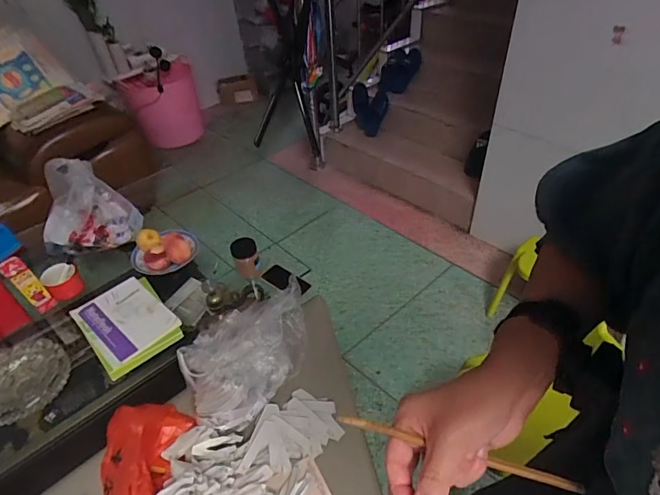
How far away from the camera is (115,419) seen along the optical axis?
101.0 centimetres

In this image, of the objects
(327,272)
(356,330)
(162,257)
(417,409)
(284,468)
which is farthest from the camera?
(327,272)

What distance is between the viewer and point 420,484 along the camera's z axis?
0.930 ft

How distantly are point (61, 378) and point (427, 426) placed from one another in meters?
1.116

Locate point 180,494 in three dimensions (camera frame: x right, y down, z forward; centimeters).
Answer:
(-28.6, 47.5, 80.7)

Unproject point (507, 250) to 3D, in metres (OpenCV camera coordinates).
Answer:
(0.973, 0.019, 2.324)

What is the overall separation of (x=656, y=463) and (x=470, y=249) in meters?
2.039

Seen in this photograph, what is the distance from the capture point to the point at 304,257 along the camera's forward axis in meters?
2.266

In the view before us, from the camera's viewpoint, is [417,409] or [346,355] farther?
[346,355]

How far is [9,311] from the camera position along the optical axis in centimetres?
125.2

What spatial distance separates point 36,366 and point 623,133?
8.909 ft

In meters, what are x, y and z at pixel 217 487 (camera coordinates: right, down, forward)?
(-0.220, 0.470, 0.819)

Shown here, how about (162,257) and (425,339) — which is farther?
(425,339)

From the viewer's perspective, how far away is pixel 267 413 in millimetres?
1011

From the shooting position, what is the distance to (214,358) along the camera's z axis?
3.179ft

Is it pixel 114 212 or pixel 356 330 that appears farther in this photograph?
pixel 356 330

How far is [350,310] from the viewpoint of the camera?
6.269ft

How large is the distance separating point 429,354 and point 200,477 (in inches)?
42.45

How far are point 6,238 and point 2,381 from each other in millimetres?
671

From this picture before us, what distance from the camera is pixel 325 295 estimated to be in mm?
2017

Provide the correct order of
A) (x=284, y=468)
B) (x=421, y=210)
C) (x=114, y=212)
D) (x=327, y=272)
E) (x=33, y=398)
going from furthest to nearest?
(x=421, y=210) → (x=327, y=272) → (x=114, y=212) → (x=33, y=398) → (x=284, y=468)

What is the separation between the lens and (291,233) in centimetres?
248.6

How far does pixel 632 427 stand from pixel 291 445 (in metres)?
0.811
